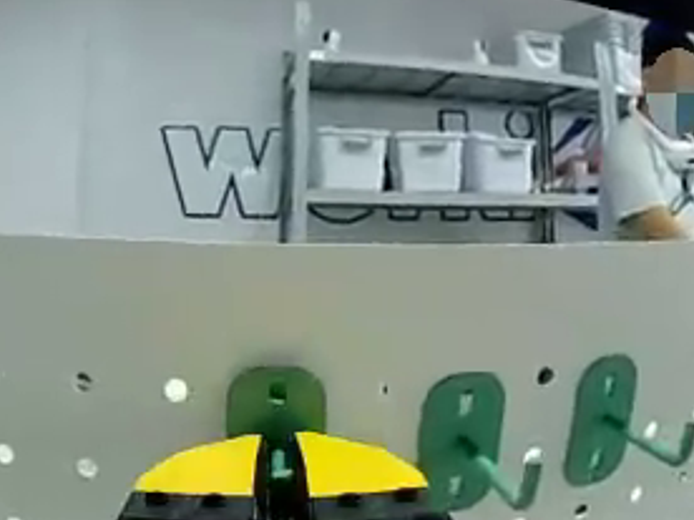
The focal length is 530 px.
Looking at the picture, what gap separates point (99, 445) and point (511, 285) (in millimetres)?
120

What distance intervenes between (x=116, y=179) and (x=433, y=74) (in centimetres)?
161.7

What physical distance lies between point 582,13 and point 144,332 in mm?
3668

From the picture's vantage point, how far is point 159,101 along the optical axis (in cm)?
247.2

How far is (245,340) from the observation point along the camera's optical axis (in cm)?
13.1

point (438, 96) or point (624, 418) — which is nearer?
point (624, 418)

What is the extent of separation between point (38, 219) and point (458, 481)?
255.8 cm

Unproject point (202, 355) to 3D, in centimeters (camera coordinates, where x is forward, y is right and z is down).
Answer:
(13.0, -3.6, 2.5)

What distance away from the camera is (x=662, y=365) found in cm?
15.7

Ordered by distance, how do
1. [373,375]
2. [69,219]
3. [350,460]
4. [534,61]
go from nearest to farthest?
[350,460] → [373,375] → [69,219] → [534,61]

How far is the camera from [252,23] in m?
2.558

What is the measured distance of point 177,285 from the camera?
0.127 m

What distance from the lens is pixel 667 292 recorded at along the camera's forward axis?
0.155 m

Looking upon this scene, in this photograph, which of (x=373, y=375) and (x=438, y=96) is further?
(x=438, y=96)

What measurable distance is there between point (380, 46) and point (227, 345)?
2836 mm

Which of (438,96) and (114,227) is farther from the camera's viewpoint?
(438,96)

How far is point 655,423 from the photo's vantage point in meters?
0.158

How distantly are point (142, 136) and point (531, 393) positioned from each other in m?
2.627

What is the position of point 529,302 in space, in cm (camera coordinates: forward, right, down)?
(14.4, 5.2, 1.3)

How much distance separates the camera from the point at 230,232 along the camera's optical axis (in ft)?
8.483

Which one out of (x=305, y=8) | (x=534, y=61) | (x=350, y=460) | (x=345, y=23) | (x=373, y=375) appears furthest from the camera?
(x=345, y=23)

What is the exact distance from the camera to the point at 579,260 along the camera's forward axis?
0.147 m

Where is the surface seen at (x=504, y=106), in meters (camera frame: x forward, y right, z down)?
(2.958, 0.946, -0.870)
